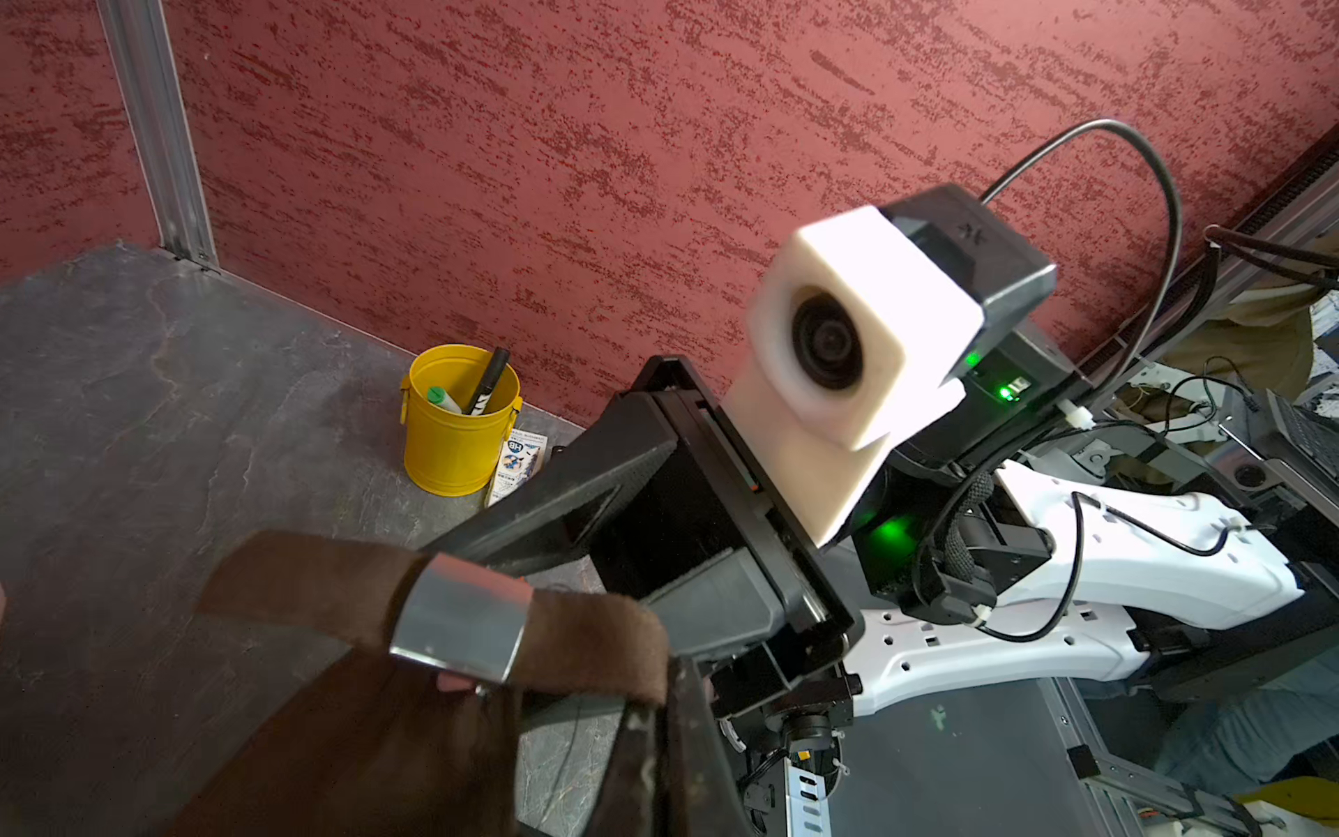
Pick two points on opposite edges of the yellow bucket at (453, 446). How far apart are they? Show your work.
Real size: about 14.2 cm
Edge pixels: (422, 487), (481, 349)
Size in the image = sqrt((481 - 422)^2 + (487 - 349)^2) = 150 px
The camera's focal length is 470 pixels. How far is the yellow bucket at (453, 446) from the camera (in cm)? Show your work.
Depth = focal length * real size / size in the image = 470 * 14.2 / 150 = 44.5 cm
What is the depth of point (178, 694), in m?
0.31
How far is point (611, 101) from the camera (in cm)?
44.3
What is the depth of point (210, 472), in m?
0.41
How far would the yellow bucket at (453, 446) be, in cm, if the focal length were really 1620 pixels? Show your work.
Depth = focal length * real size / size in the image = 1620 * 14.2 / 150 = 153.4 cm
